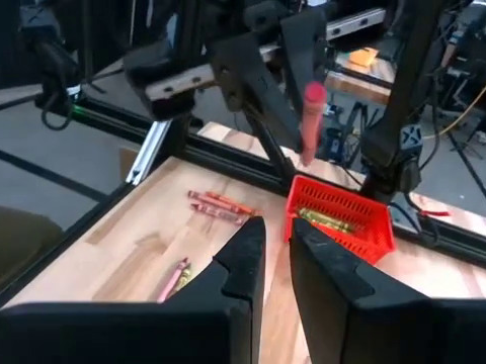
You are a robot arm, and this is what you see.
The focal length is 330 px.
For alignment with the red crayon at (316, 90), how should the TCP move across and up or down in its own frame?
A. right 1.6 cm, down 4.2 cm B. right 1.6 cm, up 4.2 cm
B. right 1.6 cm, up 4.2 cm
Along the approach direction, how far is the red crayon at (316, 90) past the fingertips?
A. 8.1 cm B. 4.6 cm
B. 4.6 cm
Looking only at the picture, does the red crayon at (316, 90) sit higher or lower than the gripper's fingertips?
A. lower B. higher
B. higher
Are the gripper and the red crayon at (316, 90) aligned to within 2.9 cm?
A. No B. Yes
A. No
